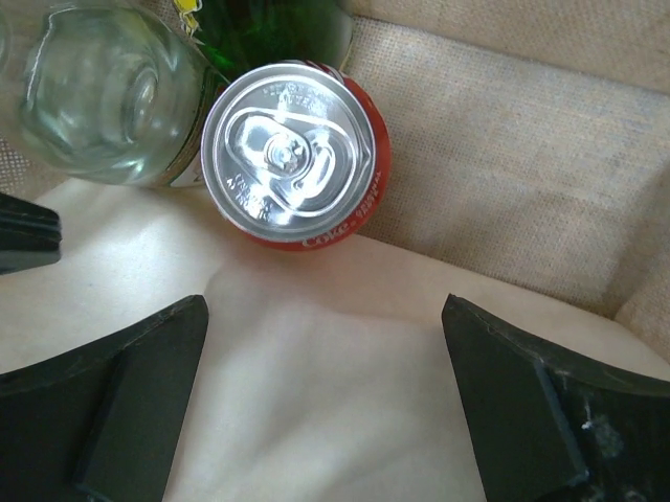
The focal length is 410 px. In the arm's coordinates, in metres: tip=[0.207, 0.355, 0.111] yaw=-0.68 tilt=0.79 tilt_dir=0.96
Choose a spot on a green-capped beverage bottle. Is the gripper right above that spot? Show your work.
Green-capped beverage bottle: pixel (243, 36)
Spot straight below the gripper: (324, 301)
Gap right in the picture ≈ -0.025 m
Gap up in the picture ≈ 0.089 m
Picture right, in the arm's axes = (cos(yaw), sin(yaw)) = (cos(-0.68), sin(-0.68)) = (0.778, -0.629)
Picture up, in the arm's axes = (-sin(yaw), cos(yaw)) = (0.629, 0.778)
Move = gap right × picture right + gap up × picture up = -0.025 × (0.778, -0.629) + 0.089 × (0.629, 0.778) = (0.037, 0.085) m
New position = tip + move = (0.207, 0.355) + (0.037, 0.085) = (0.244, 0.440) m
Length of the move = √(0.037² + 0.085²) = 0.093 m
Lined up (within 0.02 m)? 0.093 ≥ 0.02, so no
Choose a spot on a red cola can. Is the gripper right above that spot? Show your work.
Red cola can: pixel (296, 151)
Spot straight below the gripper: (324, 301)
Gap right in the picture ≈ -0.006 m
Gap up in the picture ≈ 0.050 m
Picture right, in the arm's axes = (cos(yaw), sin(yaw)) = (cos(-0.68), sin(-0.68)) = (0.778, -0.629)
Picture up, in the arm's axes = (-sin(yaw), cos(yaw)) = (0.629, 0.778)
Move = gap right × picture right + gap up × picture up = -0.006 × (0.778, -0.629) + 0.050 × (0.629, 0.778) = (0.027, 0.043) m
New position = tip + move = (0.207, 0.355) + (0.027, 0.043) = (0.234, 0.398) m
Length of the move = √(0.027² + 0.043²) = 0.051 m
Lined up (within 0.02 m)? 0.051 ≥ 0.02, so no
